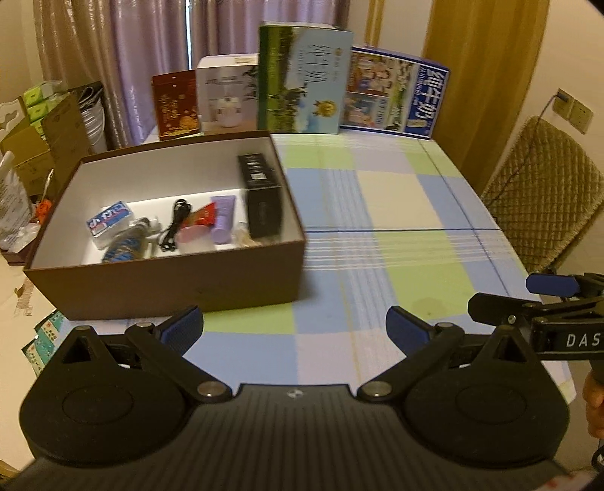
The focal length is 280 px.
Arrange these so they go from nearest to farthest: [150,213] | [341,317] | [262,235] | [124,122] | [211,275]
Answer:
[211,275] → [341,317] → [262,235] → [150,213] → [124,122]

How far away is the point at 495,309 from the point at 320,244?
0.302 m

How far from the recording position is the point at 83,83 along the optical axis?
113.9cm

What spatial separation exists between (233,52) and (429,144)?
3.623 ft

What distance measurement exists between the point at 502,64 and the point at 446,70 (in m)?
0.337

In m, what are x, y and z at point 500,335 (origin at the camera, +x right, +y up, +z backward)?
(0.069, -0.032, -0.072)

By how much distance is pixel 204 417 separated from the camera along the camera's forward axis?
4.9 centimetres

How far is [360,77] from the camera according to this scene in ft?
1.939

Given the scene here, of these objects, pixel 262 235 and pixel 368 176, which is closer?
pixel 262 235

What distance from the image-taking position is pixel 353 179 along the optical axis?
549mm

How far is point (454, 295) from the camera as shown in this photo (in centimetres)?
37.6

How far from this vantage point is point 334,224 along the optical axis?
0.461 metres

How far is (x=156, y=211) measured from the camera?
1.473 feet

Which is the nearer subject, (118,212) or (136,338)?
(136,338)

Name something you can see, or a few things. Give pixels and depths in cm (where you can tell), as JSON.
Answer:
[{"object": "red packet", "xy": [202, 218], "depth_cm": 39.4}, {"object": "pink-capped jar", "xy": [194, 240], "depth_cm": 39.1}, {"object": "blue-and-white pack", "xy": [110, 223], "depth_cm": 38.2}, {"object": "patterned bottle", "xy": [125, 247], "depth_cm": 31.9}, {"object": "coiled black cable", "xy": [176, 223]}, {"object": "brown box", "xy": [170, 291], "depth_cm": 28.6}]

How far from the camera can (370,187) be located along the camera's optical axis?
0.537 meters

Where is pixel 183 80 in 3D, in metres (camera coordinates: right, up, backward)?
(-0.251, 0.360, -0.524)

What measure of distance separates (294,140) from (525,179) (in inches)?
31.85
